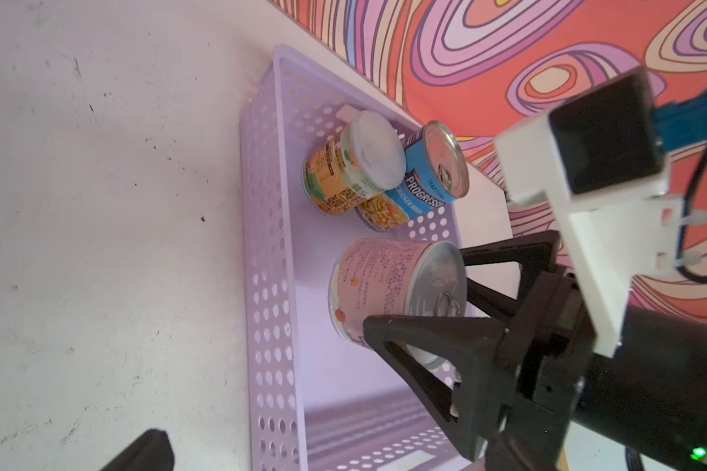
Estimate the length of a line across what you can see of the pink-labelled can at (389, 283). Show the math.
Physical span ≈ 9.3 cm
Edge pixels: (328, 304), (462, 259)
Span in pixels = √((462 - 328)² + (304 - 259)²) = 141 px
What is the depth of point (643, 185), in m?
0.12
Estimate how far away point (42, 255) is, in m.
0.20
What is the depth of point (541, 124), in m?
0.13
